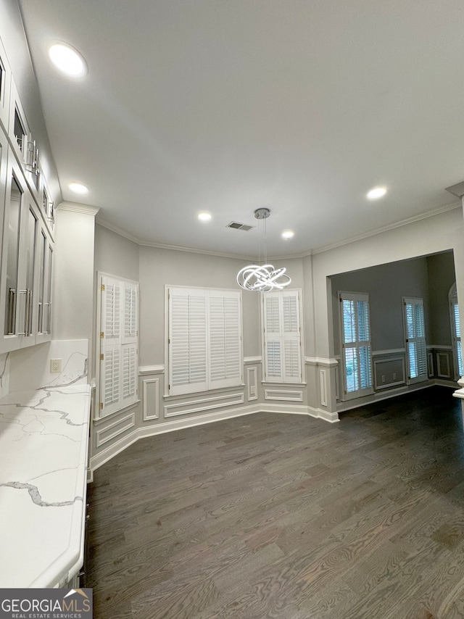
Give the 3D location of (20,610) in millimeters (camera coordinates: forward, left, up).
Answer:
(617, 511, -728)

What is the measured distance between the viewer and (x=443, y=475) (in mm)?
2643

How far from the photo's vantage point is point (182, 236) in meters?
3.69

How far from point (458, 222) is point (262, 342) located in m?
3.23

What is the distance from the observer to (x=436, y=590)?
59.8 inches

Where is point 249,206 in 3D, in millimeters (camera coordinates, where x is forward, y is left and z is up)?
(2805, -187, 1135)

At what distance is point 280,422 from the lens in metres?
4.19

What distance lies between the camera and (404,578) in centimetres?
160

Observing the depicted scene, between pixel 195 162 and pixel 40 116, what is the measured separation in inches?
39.5

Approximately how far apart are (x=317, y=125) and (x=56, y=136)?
5.83ft

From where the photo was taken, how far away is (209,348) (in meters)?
4.31

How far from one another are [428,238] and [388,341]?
3.43m

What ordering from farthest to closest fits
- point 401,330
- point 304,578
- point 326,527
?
point 401,330
point 326,527
point 304,578

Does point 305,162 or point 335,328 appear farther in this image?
point 335,328

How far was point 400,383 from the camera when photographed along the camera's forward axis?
19.2 feet

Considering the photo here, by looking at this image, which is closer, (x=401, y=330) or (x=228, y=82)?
(x=228, y=82)

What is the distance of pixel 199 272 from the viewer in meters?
4.32

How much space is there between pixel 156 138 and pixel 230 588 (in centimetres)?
294

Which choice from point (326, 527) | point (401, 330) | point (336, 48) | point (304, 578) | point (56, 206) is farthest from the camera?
point (401, 330)

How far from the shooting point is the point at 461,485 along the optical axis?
2459 millimetres

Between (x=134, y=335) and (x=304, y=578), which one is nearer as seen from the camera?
(x=304, y=578)

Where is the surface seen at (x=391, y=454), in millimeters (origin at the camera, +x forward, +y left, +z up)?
(3090, -1925, -1759)

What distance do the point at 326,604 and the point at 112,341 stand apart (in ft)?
9.62
